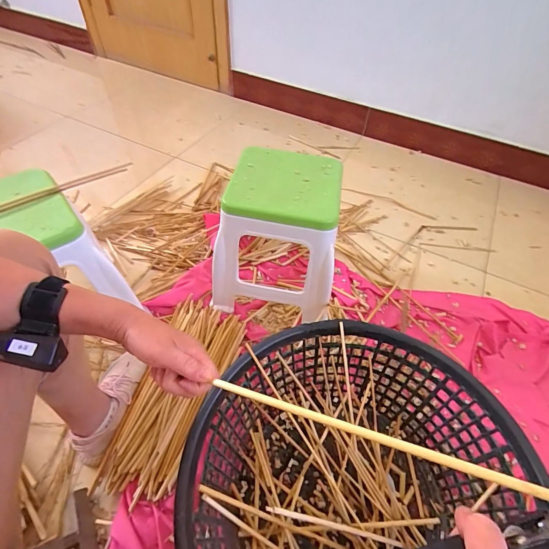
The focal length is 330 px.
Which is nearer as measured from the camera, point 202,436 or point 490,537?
point 490,537

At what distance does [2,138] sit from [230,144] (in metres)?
0.985

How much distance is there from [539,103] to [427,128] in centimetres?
36.7

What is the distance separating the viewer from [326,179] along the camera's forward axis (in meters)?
0.722

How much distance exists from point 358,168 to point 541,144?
2.133 ft

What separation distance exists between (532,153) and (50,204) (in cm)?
156.9

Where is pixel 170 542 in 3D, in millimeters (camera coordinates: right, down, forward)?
(-178, 459, 561)

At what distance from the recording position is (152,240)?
1034 millimetres

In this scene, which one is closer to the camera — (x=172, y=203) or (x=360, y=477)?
(x=360, y=477)

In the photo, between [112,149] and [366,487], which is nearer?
[366,487]

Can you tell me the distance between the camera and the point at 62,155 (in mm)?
1393

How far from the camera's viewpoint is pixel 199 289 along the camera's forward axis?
88.6 centimetres

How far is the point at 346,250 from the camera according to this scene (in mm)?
1043

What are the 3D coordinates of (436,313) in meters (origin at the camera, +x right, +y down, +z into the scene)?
(0.447, 0.106, 0.903)

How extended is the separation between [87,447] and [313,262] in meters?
0.560

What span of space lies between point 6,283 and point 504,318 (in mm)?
1051

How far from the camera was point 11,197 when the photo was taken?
2.141ft

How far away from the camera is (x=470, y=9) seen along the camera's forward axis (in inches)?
31.42

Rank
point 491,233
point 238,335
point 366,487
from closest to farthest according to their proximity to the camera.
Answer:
point 366,487
point 238,335
point 491,233

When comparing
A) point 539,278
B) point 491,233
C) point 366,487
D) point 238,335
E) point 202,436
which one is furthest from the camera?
point 491,233

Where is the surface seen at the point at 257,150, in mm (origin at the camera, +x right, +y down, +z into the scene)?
(-42, -298, 791)

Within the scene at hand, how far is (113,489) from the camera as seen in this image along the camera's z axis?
0.614 metres

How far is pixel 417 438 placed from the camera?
0.661 m
